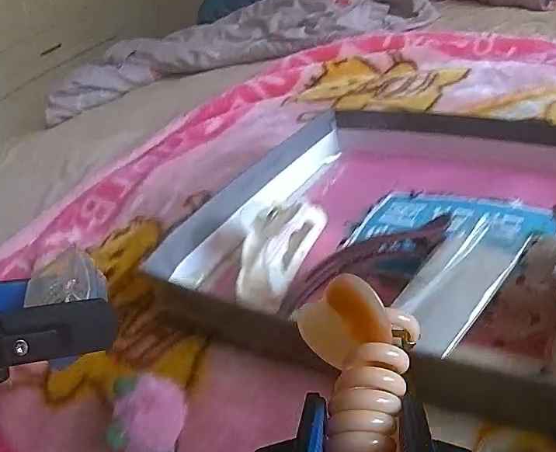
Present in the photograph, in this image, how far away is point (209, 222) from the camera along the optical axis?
309mm

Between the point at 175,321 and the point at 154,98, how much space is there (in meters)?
0.715

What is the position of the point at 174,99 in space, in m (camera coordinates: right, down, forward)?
(-0.193, -0.232, 0.839)

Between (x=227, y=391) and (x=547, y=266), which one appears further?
(x=227, y=391)

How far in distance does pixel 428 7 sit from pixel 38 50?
1895 millimetres

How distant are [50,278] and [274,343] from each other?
0.107 m

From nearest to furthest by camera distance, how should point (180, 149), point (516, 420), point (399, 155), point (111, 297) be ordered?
point (516, 420), point (111, 297), point (399, 155), point (180, 149)

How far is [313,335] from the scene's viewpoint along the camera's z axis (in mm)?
134

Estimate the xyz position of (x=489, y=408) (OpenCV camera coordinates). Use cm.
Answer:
(8.1, 7.0, 16.2)

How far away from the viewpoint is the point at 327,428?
105mm

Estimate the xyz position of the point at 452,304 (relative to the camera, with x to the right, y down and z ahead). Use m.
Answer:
(0.077, 0.034, 0.201)

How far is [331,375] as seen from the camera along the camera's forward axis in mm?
211

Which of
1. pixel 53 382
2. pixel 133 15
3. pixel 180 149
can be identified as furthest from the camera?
pixel 133 15

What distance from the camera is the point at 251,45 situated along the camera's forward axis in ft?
3.083

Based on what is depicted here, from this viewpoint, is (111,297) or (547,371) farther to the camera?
(111,297)

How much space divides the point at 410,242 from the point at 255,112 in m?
0.364

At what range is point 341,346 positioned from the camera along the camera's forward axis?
125 mm

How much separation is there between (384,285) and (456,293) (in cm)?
5.4

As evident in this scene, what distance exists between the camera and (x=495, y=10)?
0.985 meters

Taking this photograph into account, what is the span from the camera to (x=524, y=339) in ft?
0.603

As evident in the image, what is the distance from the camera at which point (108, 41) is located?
235.6cm

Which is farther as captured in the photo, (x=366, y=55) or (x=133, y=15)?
(x=133, y=15)

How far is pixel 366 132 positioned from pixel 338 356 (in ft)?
0.970
